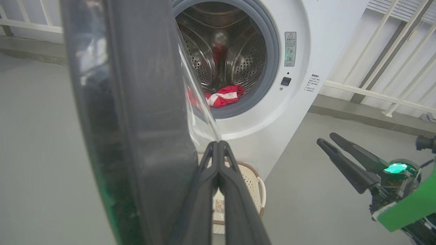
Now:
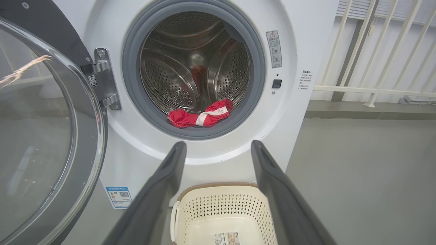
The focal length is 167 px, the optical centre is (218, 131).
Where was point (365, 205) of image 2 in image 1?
[344, 205]
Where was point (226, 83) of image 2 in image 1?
[244, 67]
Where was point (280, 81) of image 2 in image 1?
[289, 79]
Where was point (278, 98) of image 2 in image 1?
[285, 94]
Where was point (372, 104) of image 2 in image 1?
[389, 114]
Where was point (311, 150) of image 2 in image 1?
[311, 146]
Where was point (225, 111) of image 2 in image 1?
[235, 96]
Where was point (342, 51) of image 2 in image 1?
[375, 52]
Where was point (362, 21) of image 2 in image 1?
[405, 23]
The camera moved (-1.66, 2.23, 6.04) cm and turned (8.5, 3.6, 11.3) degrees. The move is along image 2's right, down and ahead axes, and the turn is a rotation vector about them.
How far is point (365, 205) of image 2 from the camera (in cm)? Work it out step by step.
Match in image 1: (344, 205)
Lens distortion: too large to triangulate
Depth ≈ 67.5 cm
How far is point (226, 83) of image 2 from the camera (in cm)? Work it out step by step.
Match in image 1: (244, 67)
Lens distortion: small
Without the rotation = (244, 67) rotated by (-8.5, -3.6, -11.3) degrees = (222, 92)
Shift in y = 92 − 83 = 9 px, too small to triangulate
Depth ≈ 77.5 cm
